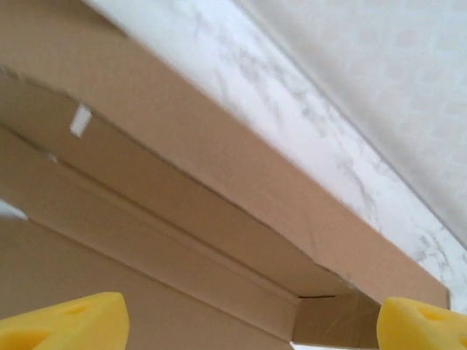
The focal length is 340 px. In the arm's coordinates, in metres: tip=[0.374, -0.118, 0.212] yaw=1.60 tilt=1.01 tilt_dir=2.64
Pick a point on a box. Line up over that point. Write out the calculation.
Box: at (154, 200)
Where the gripper would land: (83, 310)
Offset right in the picture ~ 0.035 m
Offset up in the picture ~ 0.086 m
Picture right, in the arm's axes = (cos(yaw), sin(yaw)) = (cos(1.60), sin(1.60)) = (-0.029, 1.000)
Picture up, in the arm's axes = (-sin(yaw), cos(yaw)) = (-1.000, -0.029)
Move = offset right * picture right + offset up * picture up = 0.035 * (-0.029, 1.000) + 0.086 * (-1.000, -0.029) = (-0.087, 0.033) m
Goal = tip + move = (0.374, -0.118) + (-0.087, 0.033) = (0.287, -0.085) m
Distance to move = sqrt((-0.087)**2 + 0.033**2) = 0.093 m
Lined up before moving (within 0.02 m)? 0.093 >= 0.02, so no
